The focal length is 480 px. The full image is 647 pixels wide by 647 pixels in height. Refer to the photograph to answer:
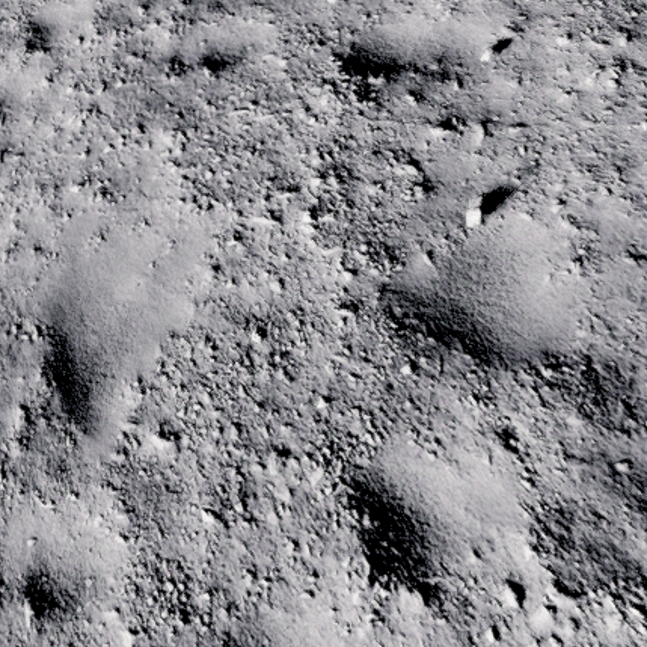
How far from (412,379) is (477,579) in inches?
41.0

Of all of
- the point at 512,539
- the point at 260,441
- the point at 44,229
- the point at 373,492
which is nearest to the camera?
the point at 512,539

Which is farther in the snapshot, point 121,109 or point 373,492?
point 121,109

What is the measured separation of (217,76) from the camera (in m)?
4.21

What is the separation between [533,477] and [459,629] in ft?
2.58

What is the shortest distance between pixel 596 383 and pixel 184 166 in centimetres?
320

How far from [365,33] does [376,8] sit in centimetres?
28

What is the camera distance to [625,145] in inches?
117

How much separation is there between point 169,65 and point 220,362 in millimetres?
2937

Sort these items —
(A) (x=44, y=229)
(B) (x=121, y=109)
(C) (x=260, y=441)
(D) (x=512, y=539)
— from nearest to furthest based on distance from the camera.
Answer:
(D) (x=512, y=539)
(C) (x=260, y=441)
(A) (x=44, y=229)
(B) (x=121, y=109)

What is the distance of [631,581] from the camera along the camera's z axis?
2.00 m

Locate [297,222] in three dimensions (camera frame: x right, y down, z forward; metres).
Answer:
(-0.17, -0.66, 3.33)

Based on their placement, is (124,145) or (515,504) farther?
(124,145)

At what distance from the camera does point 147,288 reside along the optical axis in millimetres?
3413

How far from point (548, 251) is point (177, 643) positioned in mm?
2913

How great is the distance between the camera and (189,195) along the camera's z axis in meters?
3.70

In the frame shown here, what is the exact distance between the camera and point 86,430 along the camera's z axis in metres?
3.03

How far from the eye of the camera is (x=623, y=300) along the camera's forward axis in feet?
8.37

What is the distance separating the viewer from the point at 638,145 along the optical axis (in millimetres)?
2952

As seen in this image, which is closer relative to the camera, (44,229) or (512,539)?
(512,539)

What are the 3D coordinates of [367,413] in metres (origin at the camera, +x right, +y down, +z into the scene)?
(0.24, 0.51, 2.62)

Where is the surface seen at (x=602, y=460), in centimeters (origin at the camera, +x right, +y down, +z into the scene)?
(133, 66, 224)

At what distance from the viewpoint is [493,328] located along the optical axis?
8.73ft
